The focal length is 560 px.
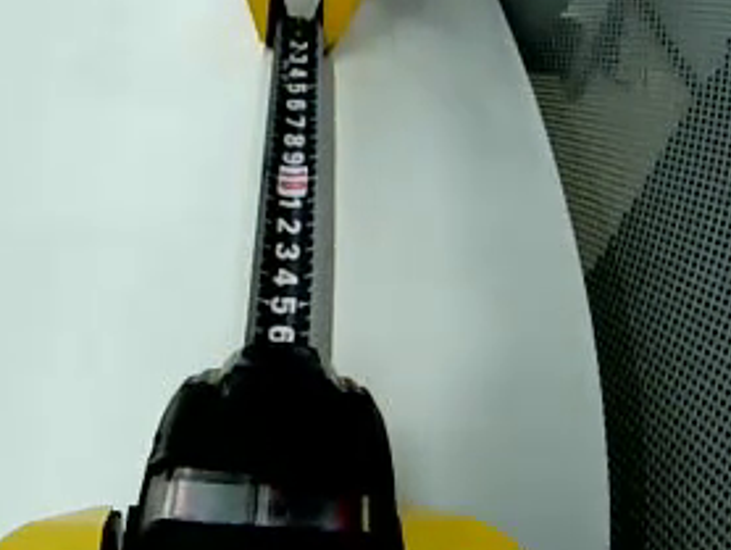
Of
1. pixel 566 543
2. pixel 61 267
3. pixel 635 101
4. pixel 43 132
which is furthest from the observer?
pixel 635 101

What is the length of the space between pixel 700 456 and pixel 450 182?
14.6 cm

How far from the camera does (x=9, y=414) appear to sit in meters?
0.15

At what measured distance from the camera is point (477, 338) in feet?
0.63

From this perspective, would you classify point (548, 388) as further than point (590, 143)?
No

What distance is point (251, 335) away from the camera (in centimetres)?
17.6

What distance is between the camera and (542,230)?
0.22 m

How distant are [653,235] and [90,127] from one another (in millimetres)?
248

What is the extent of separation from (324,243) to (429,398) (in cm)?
6.5

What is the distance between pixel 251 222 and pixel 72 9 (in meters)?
0.18

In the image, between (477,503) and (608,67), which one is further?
(608,67)

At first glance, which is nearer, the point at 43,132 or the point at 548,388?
the point at 548,388

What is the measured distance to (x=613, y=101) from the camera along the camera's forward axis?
0.841 feet

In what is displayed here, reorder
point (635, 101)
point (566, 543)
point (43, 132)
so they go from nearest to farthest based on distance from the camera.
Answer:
1. point (566, 543)
2. point (43, 132)
3. point (635, 101)

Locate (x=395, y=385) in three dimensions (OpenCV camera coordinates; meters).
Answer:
(0.010, 0.036, 0.179)

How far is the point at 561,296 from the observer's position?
0.668ft

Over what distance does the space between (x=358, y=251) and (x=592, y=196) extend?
0.13 meters

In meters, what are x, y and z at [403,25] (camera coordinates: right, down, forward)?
(0.023, -0.130, 0.273)

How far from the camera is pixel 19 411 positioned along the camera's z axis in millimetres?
153

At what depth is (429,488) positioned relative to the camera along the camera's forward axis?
164 mm

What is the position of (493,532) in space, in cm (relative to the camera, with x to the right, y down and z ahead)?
(2.5, 4.8, 9.5)

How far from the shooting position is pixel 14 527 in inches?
5.26

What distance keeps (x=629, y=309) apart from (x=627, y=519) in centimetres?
8.7
